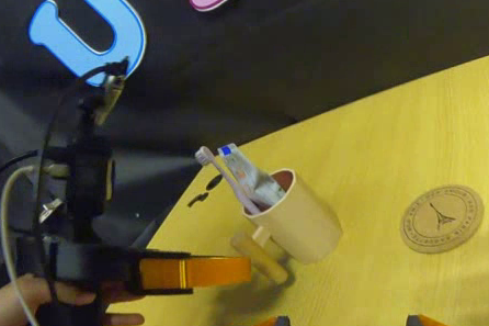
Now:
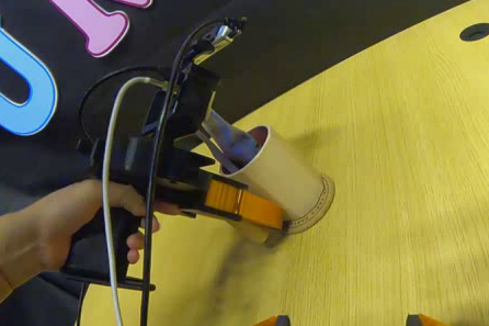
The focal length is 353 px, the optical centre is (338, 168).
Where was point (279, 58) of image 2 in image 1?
[411, 45]
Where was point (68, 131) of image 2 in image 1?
[154, 87]
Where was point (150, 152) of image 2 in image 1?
moved
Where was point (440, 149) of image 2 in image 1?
out of view
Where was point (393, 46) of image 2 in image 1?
out of view
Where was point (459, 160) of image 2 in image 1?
out of view
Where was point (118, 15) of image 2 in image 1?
out of view
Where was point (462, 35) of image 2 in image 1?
out of view
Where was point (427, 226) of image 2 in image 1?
out of view
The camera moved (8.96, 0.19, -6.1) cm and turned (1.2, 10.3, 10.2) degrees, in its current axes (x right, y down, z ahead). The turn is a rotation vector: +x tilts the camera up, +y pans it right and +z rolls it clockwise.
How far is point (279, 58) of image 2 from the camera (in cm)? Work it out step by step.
Match in image 1: (411, 45)
Lens distortion: too large to triangulate
Depth by eye ≈ 61.2 cm
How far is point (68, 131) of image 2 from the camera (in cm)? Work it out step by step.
Match in image 1: (154, 87)
Lens distortion: too large to triangulate
Depth by eye ≈ 66.1 cm
